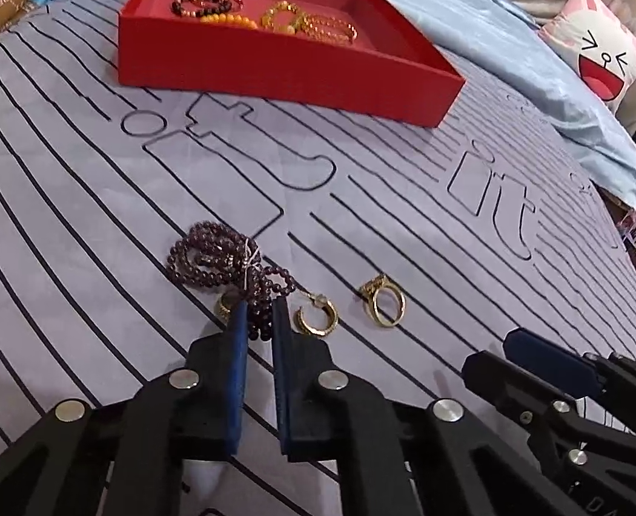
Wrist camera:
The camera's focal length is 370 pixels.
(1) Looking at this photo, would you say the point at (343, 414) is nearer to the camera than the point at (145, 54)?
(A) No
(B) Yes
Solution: (B)
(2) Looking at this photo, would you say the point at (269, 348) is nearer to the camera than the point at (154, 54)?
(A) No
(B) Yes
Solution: (B)
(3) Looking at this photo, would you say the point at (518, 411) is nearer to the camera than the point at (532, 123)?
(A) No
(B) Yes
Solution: (B)
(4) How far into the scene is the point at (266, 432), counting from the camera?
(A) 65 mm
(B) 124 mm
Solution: (B)
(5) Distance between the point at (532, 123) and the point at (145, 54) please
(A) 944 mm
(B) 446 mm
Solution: (B)
